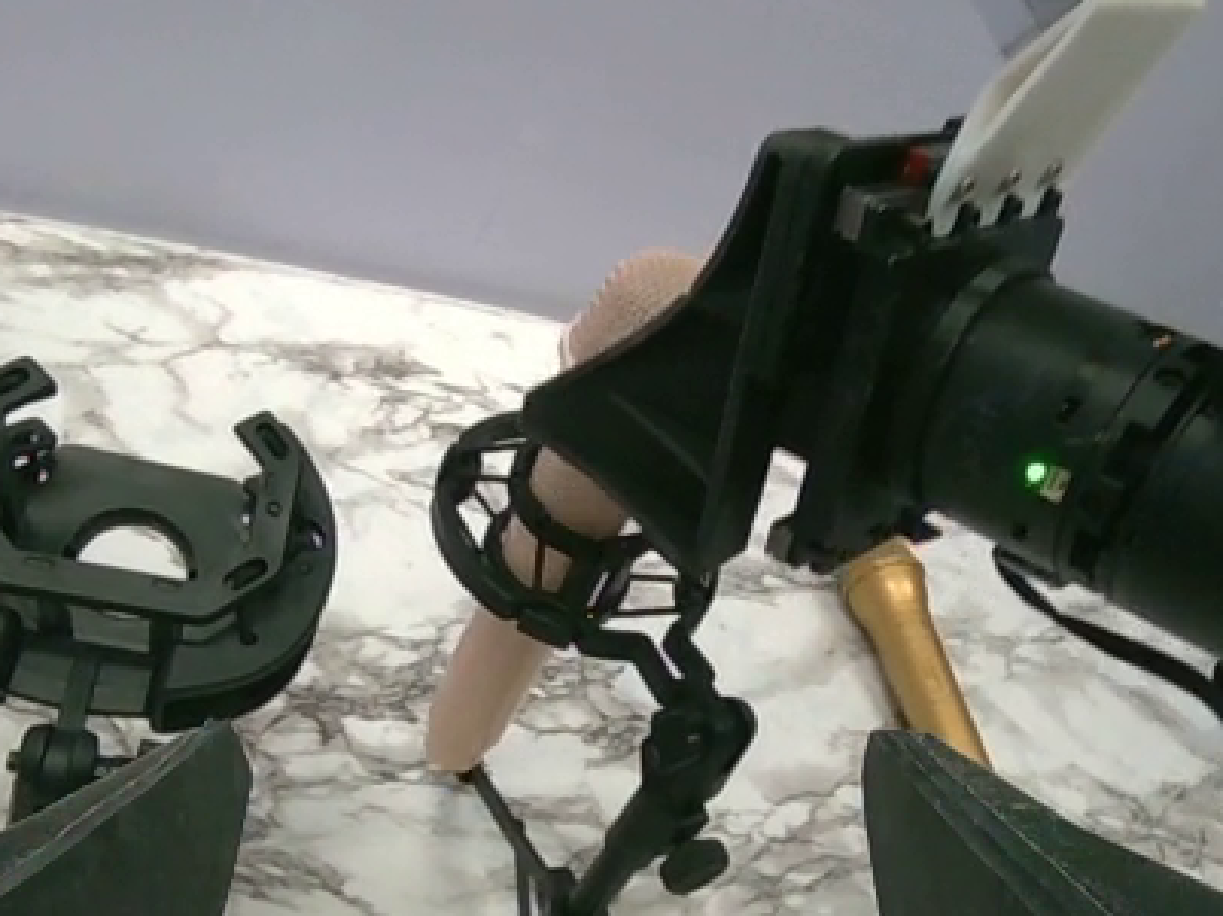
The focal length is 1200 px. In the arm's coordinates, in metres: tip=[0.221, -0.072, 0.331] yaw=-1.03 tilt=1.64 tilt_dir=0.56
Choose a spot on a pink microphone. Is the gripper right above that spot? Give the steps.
Pink microphone: pixel (494, 686)
Spot straight below the gripper: below the picture
Gap right in the picture ≈ 0.039 m
Gap up in the picture ≈ 0.182 m
Picture right, in the arm's axes = (cos(yaw), sin(yaw)) = (cos(-1.03), sin(-1.03)) = (0.515, -0.857)
Picture up, in the arm's axes = (-sin(yaw), cos(yaw)) = (0.857, 0.515)
Move = gap right × picture right + gap up × picture up = 0.039 × (0.515, -0.857) + 0.182 × (0.857, 0.515) = (0.176, 0.060) m
New position = tip + move = (0.221, -0.072) + (0.176, 0.060) = (0.397, -0.012) m
Length of the move = √(0.176² + 0.060²) = 0.186 m
Lined up (within 0.02 m)? 0.186 ≥ 0.02, so no
